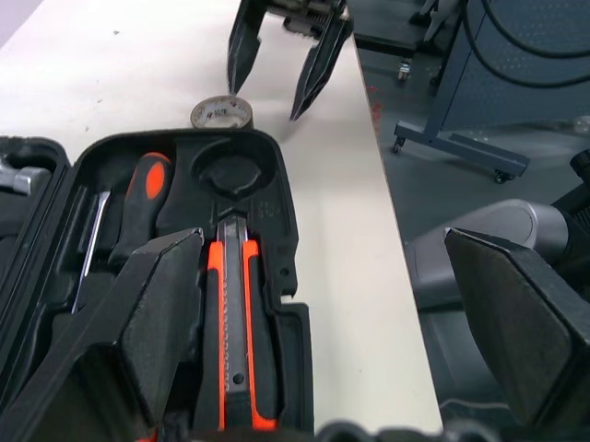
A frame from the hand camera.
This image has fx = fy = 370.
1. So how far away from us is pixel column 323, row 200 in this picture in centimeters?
25.7 cm
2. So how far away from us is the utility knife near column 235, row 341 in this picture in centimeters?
17.6 cm
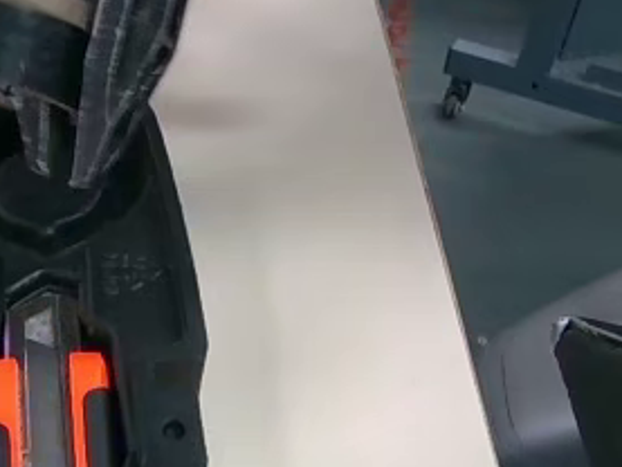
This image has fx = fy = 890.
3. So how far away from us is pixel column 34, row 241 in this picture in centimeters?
22.3 cm
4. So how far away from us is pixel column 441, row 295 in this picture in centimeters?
24.5 cm
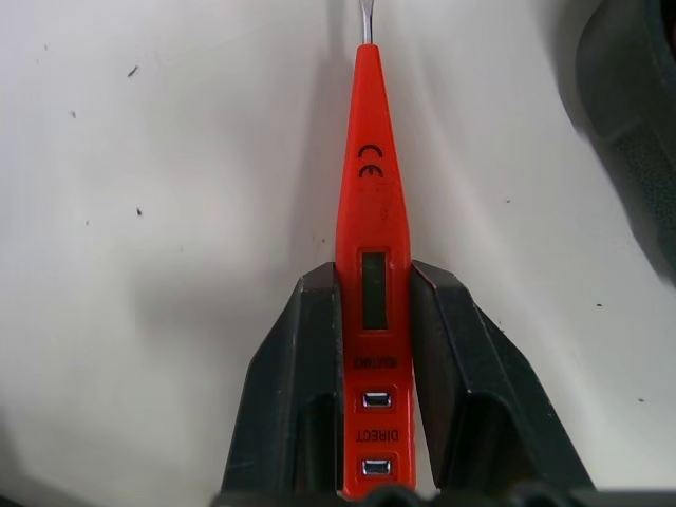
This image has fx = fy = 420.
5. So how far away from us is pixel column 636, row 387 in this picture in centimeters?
10.1 cm
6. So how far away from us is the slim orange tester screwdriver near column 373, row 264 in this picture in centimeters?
8.8 cm
